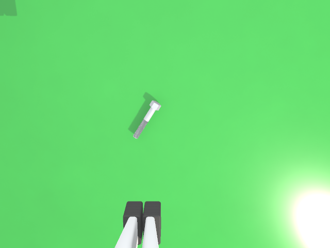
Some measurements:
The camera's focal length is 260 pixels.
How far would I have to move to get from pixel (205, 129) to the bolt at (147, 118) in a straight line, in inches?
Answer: 2.4 in
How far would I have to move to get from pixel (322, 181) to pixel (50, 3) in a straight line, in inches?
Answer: 13.1 in
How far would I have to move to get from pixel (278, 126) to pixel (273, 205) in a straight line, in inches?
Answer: 3.7 in
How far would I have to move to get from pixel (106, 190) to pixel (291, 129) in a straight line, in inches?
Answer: 8.4 in
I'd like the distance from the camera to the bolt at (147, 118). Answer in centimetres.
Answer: 26.1 cm
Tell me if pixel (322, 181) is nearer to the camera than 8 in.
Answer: no
